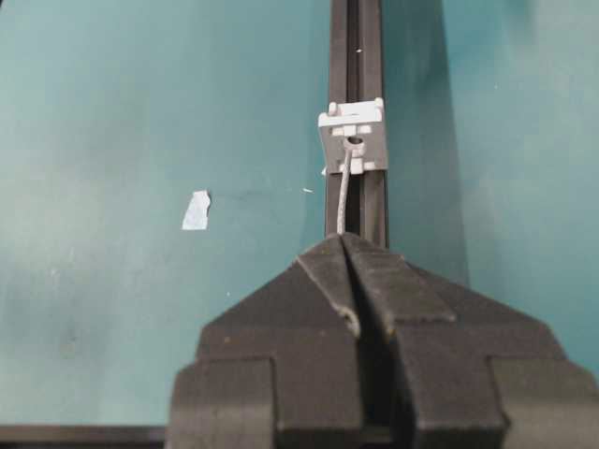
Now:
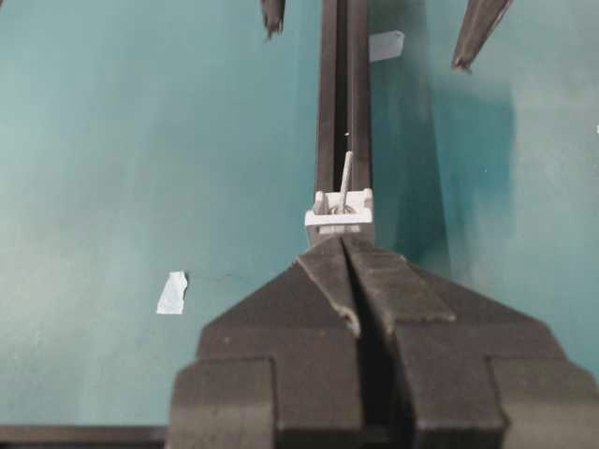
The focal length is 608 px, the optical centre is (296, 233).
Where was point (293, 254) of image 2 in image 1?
[310, 172]
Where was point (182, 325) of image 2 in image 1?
[206, 240]
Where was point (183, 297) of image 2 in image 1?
[207, 214]
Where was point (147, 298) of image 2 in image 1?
[172, 216]
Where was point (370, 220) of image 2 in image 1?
[380, 120]
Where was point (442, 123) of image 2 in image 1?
[454, 42]
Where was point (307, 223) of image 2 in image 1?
[320, 124]
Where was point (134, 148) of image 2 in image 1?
[154, 77]
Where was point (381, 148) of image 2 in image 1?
[394, 68]
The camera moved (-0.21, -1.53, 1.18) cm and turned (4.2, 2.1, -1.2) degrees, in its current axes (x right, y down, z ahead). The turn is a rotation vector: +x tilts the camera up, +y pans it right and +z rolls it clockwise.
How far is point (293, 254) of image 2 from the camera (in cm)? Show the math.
Same point in image 1: (310, 172)
Lens distortion: small
Corrected for the turn = (310, 172) rotated by (-4.2, -2.1, 1.2) degrees = (288, 217)
Shift in y = 217 - 254 = -37 px
Pixels from centre = 217 - 233 = -16 px
Depth = (focal length * move down - pixels from centre * move ahead) / shift = (608 * (-1.53) - (-16) * 1.18) / (-37) = (-930.24 - (-18.88)) / (-37) = -911.36 / (-37) = 24.6 cm
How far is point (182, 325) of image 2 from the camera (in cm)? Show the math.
Same point in image 1: (206, 240)
Lens distortion: small
Corrected for the turn = (206, 240) rotated by (-4.2, -2.1, 1.2) degrees = (182, 283)
Shift in y = 283 - 325 = -42 px
Pixels from centre = 283 - 233 = 50 px
Depth = (focal length * move down - pixels from centre * move ahead) / shift = (608 * (-1.53) - 50 * 1.18) / (-42) = (-930.24 - 59) / (-42) = -989.24 / (-42) = 23.6 cm
